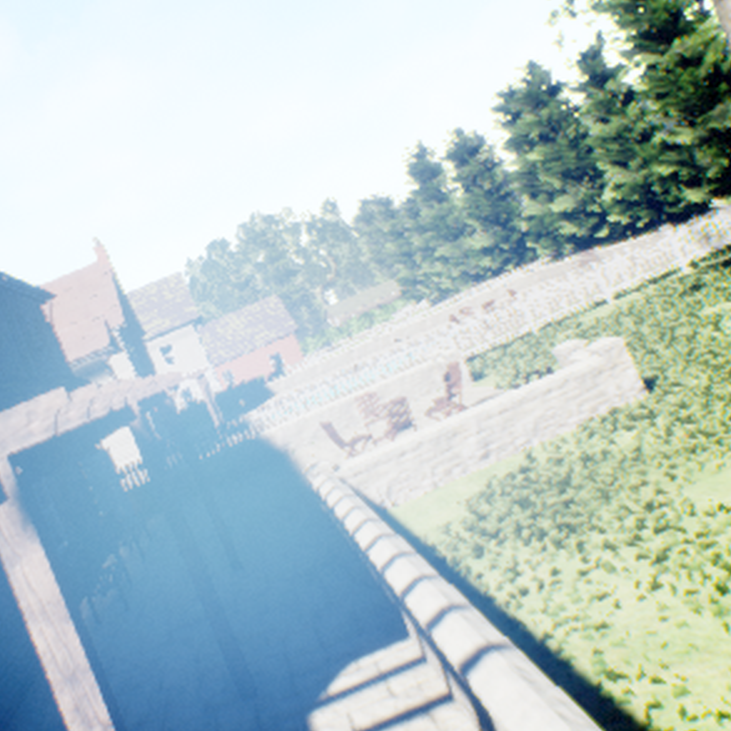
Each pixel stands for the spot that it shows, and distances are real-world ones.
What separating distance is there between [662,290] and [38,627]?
82.1 ft

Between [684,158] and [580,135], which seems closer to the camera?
[684,158]

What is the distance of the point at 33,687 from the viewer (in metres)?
10.6

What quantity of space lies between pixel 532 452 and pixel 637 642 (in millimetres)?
6047

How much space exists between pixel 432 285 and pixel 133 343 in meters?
38.2

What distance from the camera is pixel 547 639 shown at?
7581mm

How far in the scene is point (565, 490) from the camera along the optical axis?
10.7m

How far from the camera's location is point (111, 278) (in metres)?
42.3

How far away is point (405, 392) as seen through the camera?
2341 cm

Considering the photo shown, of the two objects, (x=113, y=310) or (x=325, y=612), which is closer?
(x=325, y=612)

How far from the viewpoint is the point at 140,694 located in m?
8.92

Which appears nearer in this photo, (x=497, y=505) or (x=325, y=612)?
(x=325, y=612)

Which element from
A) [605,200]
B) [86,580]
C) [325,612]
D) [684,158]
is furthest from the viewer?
[605,200]

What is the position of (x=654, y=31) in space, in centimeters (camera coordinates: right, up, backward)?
(1254, 1507, -3797)

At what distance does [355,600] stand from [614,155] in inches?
1512

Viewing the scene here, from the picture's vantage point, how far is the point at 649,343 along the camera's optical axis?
18290mm

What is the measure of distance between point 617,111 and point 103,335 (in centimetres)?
2846

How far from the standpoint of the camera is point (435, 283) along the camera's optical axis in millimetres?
75840

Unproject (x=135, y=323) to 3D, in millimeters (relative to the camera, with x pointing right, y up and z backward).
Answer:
(-13199, 2426, -44115)

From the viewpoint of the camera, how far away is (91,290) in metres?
41.8

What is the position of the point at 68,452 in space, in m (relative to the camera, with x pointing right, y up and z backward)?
(-1.63, -0.48, -4.19)

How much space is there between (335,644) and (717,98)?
3600 centimetres

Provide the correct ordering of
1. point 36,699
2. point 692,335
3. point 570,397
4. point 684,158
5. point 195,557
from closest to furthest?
point 195,557 → point 36,699 → point 570,397 → point 692,335 → point 684,158
